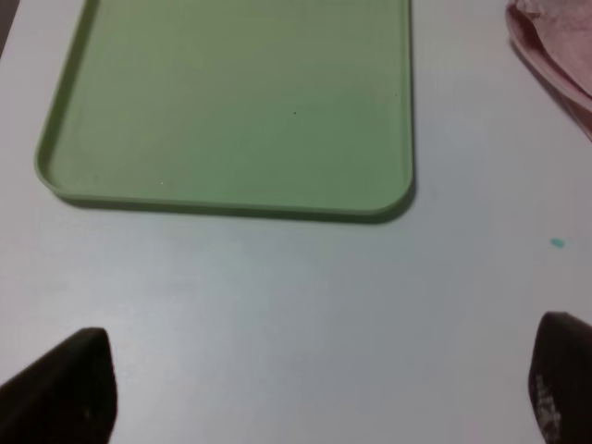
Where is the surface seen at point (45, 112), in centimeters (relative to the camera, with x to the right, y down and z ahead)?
(-18.6, -8.3, 41.3)

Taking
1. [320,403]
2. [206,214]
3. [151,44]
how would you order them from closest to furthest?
[320,403] < [206,214] < [151,44]

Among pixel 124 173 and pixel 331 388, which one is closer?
pixel 331 388

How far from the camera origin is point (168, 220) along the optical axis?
373mm

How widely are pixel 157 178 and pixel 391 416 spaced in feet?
0.705

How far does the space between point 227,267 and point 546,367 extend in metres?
0.274

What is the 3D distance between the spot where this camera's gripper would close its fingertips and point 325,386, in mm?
209

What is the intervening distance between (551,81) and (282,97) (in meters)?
0.196

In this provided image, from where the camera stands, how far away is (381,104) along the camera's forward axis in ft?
1.334

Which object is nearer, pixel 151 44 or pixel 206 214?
pixel 206 214

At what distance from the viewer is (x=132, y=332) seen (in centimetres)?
34.1

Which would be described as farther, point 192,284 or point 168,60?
point 168,60

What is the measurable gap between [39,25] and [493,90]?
356 mm

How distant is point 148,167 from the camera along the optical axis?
1.274ft

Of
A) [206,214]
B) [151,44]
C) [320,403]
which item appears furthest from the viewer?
[151,44]

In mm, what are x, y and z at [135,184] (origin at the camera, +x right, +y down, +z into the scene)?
(-112, -28, 382)

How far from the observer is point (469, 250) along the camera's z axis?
357mm

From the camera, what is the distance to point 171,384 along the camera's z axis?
1.073 ft

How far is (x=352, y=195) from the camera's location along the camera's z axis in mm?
373

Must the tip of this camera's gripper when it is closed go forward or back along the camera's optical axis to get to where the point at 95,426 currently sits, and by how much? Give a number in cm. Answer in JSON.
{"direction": "back", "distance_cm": 3.9}

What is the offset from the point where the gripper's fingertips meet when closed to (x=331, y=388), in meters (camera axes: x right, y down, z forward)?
(0.014, 0.063, 0.199)

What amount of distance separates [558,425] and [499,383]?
0.021 metres

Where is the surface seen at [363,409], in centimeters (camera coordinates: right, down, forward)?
(3.6, 10.3, 31.7)

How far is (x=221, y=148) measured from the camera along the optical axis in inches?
15.48

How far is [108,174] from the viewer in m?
0.386

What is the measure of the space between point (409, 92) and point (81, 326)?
27.2 centimetres

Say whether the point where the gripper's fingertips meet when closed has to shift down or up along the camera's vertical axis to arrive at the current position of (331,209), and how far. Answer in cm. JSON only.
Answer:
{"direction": "up", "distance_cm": 4.1}
